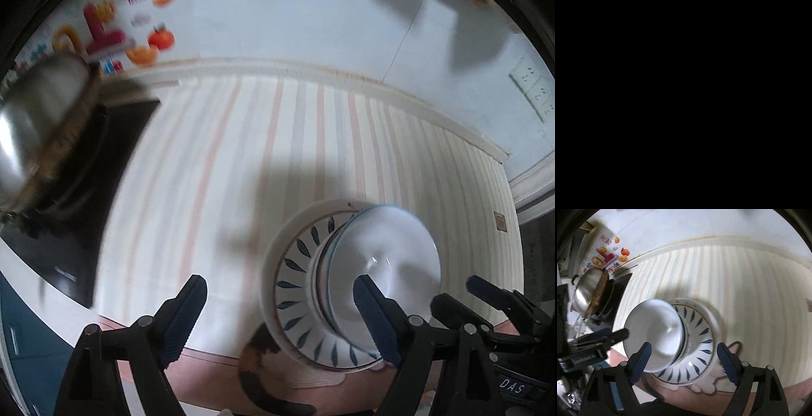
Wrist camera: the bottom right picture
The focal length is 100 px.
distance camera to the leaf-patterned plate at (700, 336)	210 mm
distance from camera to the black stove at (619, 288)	453 mm
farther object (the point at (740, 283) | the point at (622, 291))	the point at (622, 291)
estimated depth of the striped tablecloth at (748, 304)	211 mm
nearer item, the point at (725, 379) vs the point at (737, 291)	the point at (725, 379)
